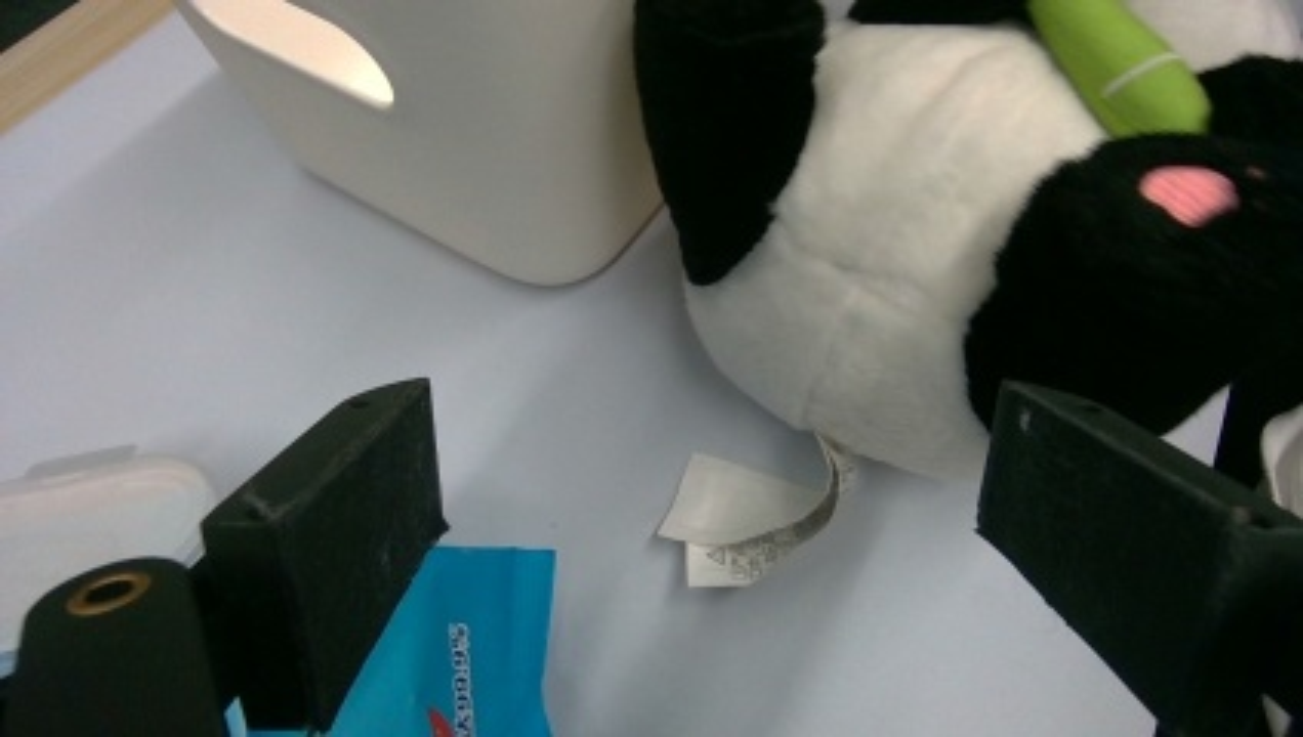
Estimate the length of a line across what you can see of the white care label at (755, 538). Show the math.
True span ≈ 3.4 cm
Edges: (747, 471), (760, 577)
Apparent span = √((760 − 747)² + (577 − 471)²) = 107 px
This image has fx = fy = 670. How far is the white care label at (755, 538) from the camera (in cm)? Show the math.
Distance from the camera = focal length × true span / apparent span = 670 × 3.4 / 107 = 21.3 cm
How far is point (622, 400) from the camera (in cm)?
23.7
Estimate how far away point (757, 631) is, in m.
0.202
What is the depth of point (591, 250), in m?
0.233
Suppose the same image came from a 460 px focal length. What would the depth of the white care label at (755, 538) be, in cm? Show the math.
Distance from the camera = focal length × true span / apparent span = 460 × 3.4 / 107 = 14.6 cm
